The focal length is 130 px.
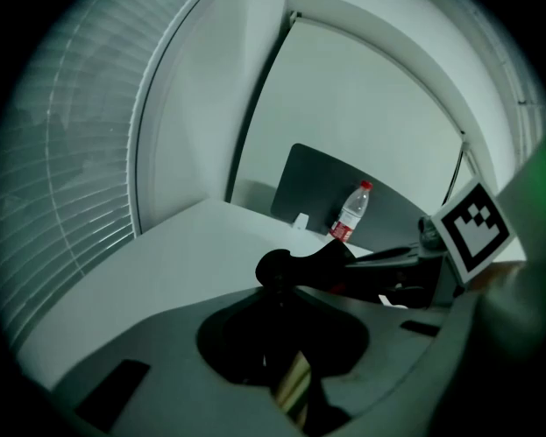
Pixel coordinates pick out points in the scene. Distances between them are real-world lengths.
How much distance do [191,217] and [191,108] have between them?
27.4 cm

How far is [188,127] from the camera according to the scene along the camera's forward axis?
25.4 cm

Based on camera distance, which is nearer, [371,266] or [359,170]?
[371,266]

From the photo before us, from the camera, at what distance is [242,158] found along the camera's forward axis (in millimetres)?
534

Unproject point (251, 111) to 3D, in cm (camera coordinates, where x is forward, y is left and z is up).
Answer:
(52.6, 10.8, 51.1)

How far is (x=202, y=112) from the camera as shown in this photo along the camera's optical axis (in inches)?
10.66

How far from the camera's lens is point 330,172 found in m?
0.360

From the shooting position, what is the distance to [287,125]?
1.534 feet

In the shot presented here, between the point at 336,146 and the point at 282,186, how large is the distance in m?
0.324

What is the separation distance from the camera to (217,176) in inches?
19.92

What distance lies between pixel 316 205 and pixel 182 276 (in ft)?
1.273

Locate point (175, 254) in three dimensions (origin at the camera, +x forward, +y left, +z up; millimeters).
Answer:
(207, 178, -66)

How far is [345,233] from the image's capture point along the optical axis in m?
0.362

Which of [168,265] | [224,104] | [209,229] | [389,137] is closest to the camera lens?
[168,265]

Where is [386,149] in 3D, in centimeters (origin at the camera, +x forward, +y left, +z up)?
(45.1, -52.5, 32.4)

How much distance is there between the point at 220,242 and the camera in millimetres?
277

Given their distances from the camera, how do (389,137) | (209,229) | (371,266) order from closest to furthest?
(371,266), (209,229), (389,137)

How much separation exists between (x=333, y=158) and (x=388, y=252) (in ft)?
0.977

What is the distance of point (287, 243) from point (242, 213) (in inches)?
7.17

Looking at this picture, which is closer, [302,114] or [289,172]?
[289,172]

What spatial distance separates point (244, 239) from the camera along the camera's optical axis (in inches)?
12.32

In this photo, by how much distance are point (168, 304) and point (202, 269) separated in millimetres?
79
